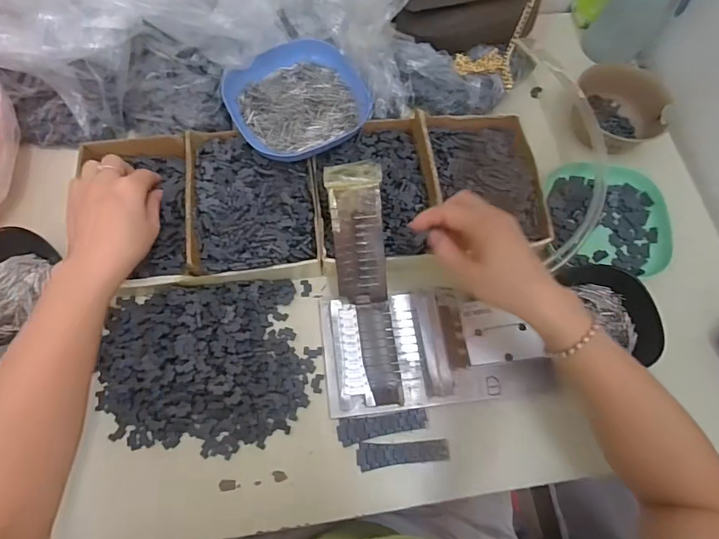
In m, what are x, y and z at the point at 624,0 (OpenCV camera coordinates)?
(0.327, -0.331, 0.562)

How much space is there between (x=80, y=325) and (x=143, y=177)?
14.3cm

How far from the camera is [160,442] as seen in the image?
0.420 meters

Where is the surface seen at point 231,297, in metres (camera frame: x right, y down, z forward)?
(-0.128, 0.028, 0.457)

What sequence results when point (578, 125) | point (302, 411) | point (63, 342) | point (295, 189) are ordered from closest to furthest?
point (63, 342) < point (302, 411) < point (295, 189) < point (578, 125)

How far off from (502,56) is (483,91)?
0.180 ft

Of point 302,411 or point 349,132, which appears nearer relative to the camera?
point 302,411

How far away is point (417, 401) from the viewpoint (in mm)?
439

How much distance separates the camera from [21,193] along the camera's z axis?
50.3 centimetres

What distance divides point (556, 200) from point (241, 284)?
1.185 feet

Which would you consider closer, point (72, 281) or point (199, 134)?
point (72, 281)

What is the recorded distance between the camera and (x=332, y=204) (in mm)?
437

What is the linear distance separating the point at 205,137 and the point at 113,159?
10.1 cm

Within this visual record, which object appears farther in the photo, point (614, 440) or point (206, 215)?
point (206, 215)

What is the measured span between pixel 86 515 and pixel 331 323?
0.269 m

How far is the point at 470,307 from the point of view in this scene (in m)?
0.447

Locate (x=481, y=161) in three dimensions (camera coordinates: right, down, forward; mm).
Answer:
(136, -120, 507)

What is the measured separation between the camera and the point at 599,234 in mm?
515

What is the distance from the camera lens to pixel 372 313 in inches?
17.94

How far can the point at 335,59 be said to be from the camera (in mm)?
515

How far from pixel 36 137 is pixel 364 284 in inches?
16.21

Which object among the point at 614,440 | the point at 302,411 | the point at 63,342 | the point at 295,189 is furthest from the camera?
the point at 295,189

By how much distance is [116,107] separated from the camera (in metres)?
0.510
